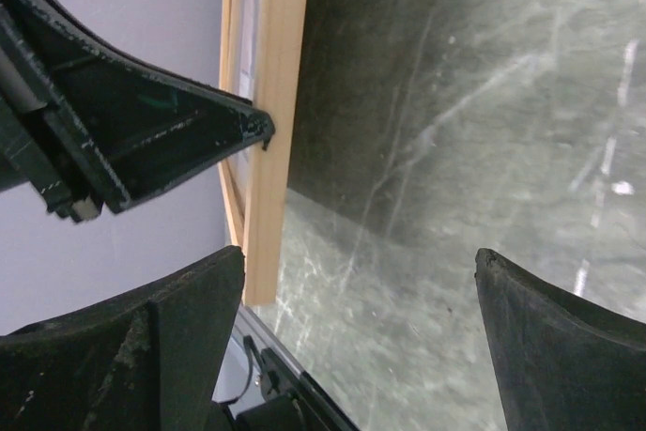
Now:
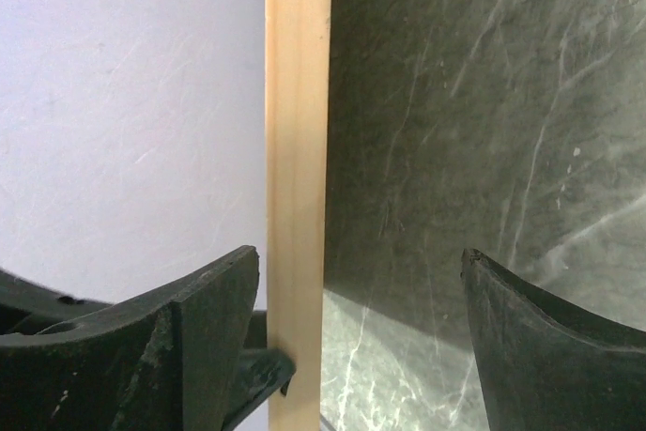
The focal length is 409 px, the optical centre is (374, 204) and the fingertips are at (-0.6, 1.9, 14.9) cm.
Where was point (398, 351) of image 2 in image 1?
[305, 232]
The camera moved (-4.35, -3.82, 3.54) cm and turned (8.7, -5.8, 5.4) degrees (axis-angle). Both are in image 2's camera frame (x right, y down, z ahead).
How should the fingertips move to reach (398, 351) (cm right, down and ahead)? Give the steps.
Match in image 1: (305, 232)
Lens distortion: small
Corrected for the turn = (305, 232) rotated by (-8.7, 5.8, -5.4) degrees = (352, 299)
Parallax in y = 299 - 351 = -52 px
Pixels from centre = 299 - 204 = 95 px
Depth = (focal length · move down - pixels from centre · move ahead) / parallax = (409 · (-3.82) - 95 · 3.54) / (-52) = (-1562.38 - 336.3) / (-52) = -1898.68 / (-52) = 36.5 cm
Right of the camera = (x - centre x) · depth / focal length = (398 - 374) · 36.5 / 409 = 2.1 cm
Down from the camera = (y - centre y) · depth / focal length = (351 - 204) · 36.5 / 409 = 13.1 cm
Offset = (right, down, depth) - fingertips = (2.1, 13.1, 36.5) - (-0.6, 1.9, 14.9) = (2.7, 11.2, 21.6) cm
Between the fingers? no
